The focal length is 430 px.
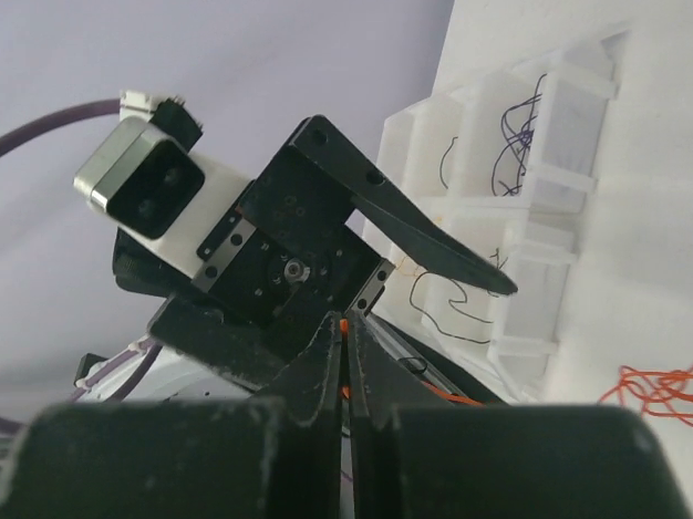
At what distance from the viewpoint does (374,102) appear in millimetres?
790

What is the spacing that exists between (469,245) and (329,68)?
0.436m

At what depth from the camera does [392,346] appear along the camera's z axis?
720mm

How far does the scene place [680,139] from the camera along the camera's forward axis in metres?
0.341

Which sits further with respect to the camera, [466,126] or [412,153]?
[412,153]

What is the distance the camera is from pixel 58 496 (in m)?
0.029

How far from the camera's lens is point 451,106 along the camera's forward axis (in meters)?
0.609

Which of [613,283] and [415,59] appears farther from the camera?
[415,59]

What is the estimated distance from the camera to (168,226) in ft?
0.681

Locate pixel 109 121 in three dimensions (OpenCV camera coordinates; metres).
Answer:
(-0.361, -0.210, 0.657)

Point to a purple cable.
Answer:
[515, 139]

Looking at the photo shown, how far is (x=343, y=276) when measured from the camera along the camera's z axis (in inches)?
9.25

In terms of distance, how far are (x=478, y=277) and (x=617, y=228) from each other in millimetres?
263

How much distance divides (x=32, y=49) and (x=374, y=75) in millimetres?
521

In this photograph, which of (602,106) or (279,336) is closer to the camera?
(279,336)

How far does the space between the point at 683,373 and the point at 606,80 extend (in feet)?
0.862

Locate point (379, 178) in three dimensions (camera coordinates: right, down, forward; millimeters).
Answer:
(16, -39, 209)

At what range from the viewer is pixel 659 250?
341mm
